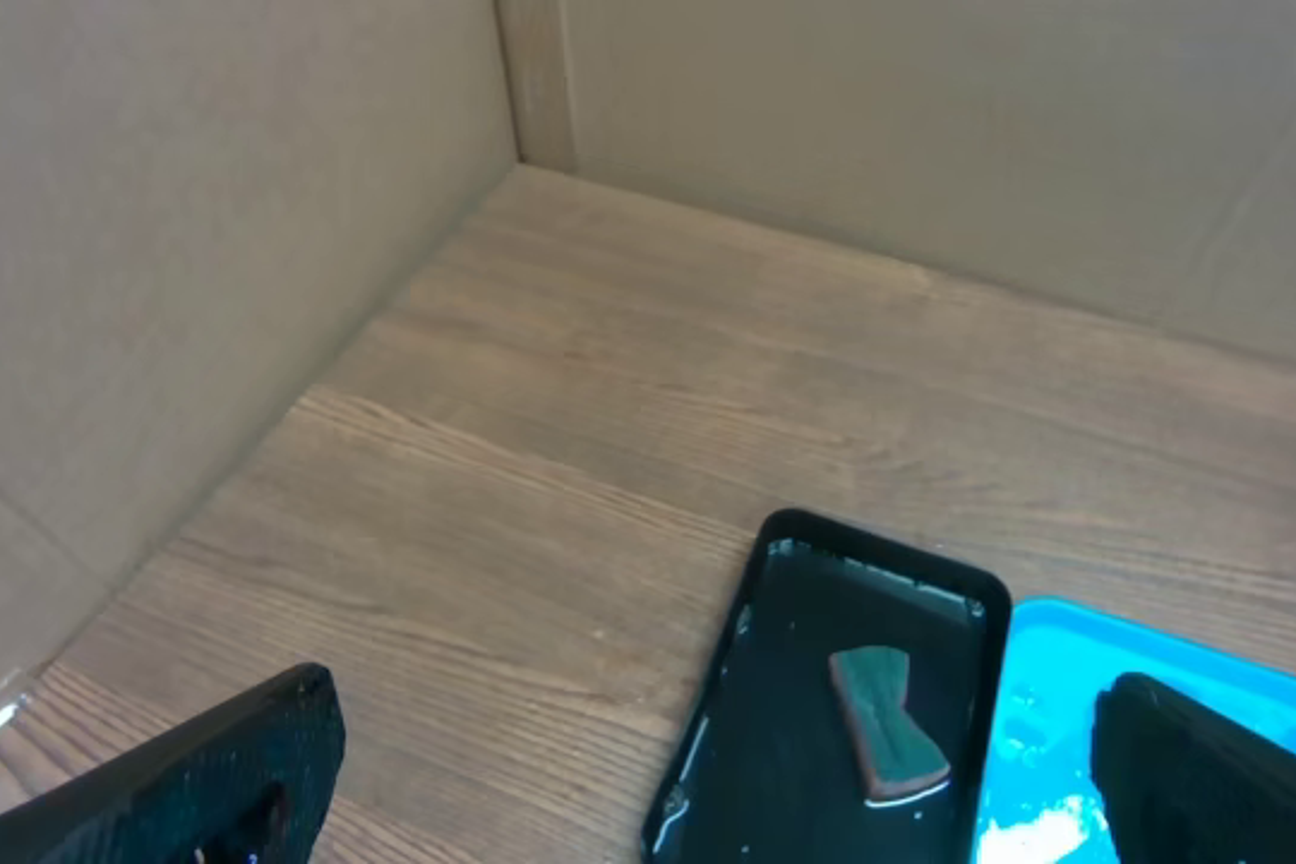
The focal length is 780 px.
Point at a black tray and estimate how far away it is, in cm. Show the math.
Position in the image: (762, 800)
Opposite edges: (707, 683), (986, 732)
Size in the image = √((986 - 707)² + (732 - 683)²) = 283 px
True size ≈ 19.0 cm
Distance from the camera = focal length × true size / size in the image = 780 × 19.0 / 283 = 52.4 cm
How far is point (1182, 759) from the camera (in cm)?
7.8
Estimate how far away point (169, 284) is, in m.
0.554
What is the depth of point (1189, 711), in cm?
8.0
